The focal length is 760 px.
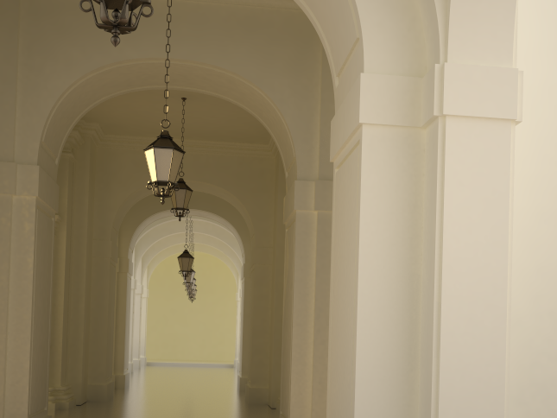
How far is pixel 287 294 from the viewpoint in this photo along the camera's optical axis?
38.0 ft

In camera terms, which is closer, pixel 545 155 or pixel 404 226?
pixel 404 226

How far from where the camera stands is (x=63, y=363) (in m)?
17.0

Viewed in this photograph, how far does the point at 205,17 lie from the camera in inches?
444

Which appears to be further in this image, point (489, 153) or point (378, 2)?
point (378, 2)

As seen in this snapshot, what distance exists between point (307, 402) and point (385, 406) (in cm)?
452

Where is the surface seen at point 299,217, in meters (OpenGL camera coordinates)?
(0.30, -0.13, -10.95)

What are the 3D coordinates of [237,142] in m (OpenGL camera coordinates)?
(-1.01, 1.64, -19.48)

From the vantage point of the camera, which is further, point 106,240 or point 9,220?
point 106,240

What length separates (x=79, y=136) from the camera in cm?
1774

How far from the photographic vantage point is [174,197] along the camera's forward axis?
15691 mm

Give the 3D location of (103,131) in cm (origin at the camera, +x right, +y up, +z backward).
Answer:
(-425, 183, -1899)

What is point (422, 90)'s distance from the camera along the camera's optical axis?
6.59m

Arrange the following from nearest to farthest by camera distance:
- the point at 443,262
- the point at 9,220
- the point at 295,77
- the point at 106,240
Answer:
the point at 443,262, the point at 9,220, the point at 295,77, the point at 106,240

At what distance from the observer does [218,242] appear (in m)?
36.8

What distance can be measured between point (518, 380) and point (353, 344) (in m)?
2.42

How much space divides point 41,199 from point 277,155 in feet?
29.8

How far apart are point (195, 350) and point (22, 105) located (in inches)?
1396

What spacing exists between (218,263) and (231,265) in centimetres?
548

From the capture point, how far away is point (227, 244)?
33.1m

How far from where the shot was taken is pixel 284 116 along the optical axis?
11.2 m

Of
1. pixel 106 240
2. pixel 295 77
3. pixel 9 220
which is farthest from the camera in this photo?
pixel 106 240

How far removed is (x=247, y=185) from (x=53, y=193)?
8409 mm
